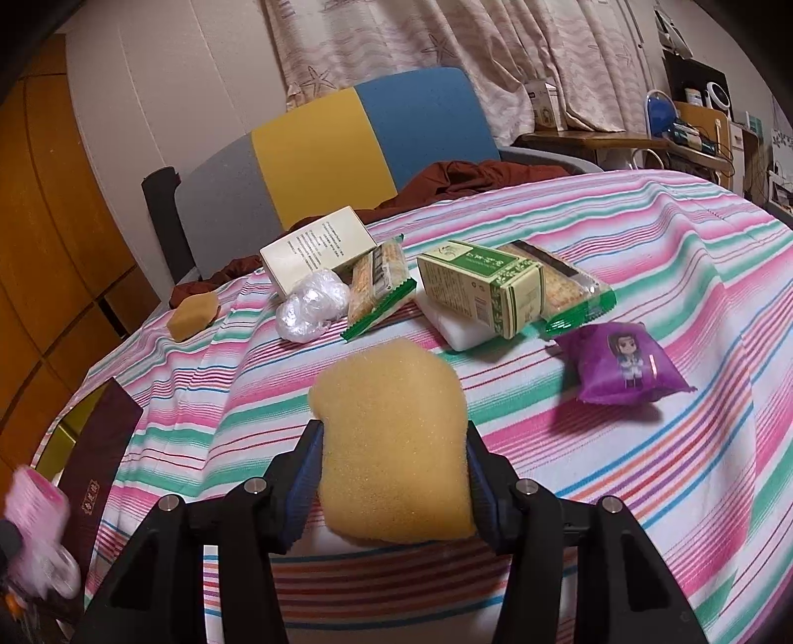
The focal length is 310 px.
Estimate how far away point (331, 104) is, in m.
0.728
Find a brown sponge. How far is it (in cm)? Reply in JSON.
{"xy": [194, 315], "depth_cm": 32.7}
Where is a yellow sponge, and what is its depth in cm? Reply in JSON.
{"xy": [392, 441], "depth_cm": 9.2}
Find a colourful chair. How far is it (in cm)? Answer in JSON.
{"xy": [317, 164], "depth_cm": 79.7}
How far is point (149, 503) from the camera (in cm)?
14.1
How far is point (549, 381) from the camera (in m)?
0.137
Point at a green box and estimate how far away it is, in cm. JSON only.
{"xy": [476, 288], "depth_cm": 14.2}
